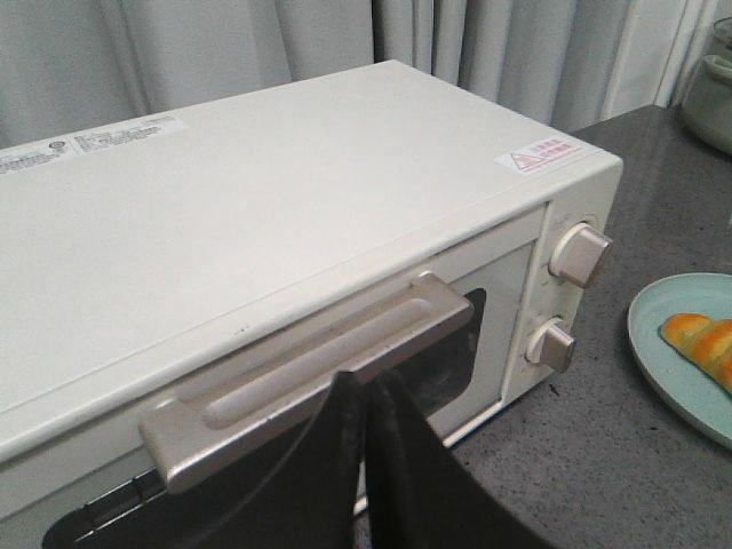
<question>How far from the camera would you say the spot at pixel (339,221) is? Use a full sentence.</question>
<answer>As far as I can tell, the spot at pixel (339,221) is 25.5 cm from the camera.</answer>
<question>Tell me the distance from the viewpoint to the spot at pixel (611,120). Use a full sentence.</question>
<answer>As far as I can tell, the spot at pixel (611,120) is 83.5 cm from the camera.</answer>
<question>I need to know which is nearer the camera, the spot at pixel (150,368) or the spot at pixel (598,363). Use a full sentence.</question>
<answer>Of the spot at pixel (150,368) and the spot at pixel (598,363), the lower depth value goes to the spot at pixel (150,368).</answer>
